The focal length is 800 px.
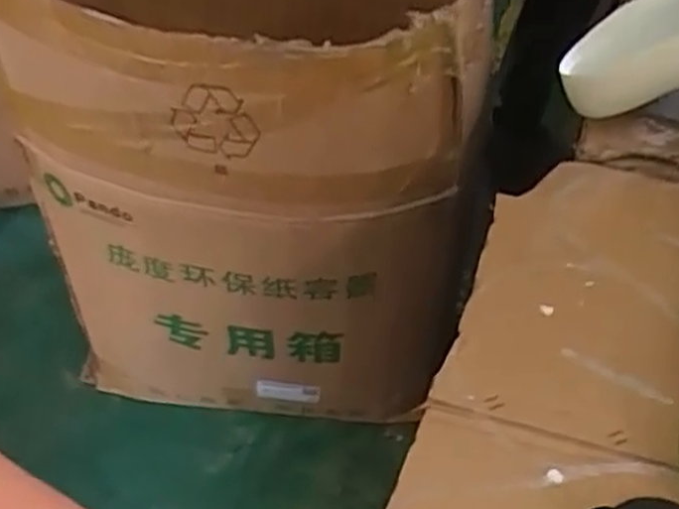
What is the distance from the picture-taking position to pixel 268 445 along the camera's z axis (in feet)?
4.571

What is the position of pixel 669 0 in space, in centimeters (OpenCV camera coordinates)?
(38.1, -28.3, 96.0)

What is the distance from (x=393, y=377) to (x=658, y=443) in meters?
0.679

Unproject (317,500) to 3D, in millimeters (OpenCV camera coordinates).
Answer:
(-37, 423, 1323)

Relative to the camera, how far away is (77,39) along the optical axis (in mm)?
887

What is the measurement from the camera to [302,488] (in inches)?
52.67

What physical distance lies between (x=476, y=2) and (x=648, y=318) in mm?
413

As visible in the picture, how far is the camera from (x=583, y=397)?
0.657 m

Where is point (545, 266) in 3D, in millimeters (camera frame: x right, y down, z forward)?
(198, 14, 761)

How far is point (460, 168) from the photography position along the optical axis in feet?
3.335

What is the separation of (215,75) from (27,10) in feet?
0.673

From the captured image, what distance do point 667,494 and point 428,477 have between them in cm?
18.8

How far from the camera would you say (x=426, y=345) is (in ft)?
4.022

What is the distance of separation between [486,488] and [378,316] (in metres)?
0.560

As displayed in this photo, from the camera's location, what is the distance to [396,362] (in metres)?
1.246

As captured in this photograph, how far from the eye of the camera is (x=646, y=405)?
2.103 feet

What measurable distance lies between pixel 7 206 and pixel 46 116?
2.492 ft

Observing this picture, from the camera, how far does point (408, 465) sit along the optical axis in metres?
0.628
